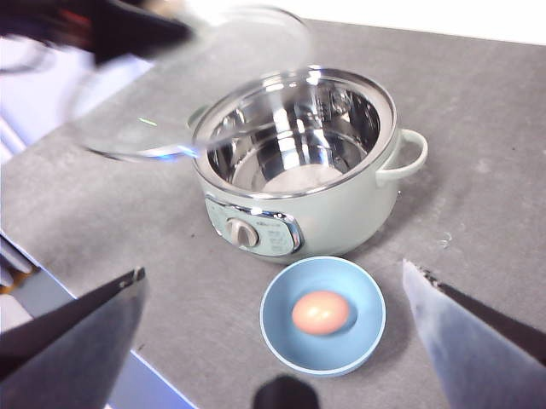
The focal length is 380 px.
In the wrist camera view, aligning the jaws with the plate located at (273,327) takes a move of 6mm to the left and 184mm down.
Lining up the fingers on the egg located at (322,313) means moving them 43mm to the right and 168mm down.
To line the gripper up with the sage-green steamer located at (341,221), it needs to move 65mm to the right.
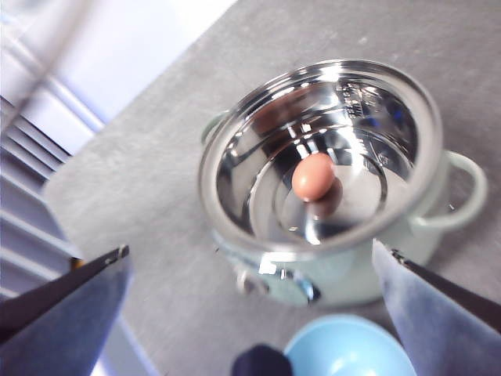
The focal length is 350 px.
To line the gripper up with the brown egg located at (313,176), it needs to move 62mm to the right.
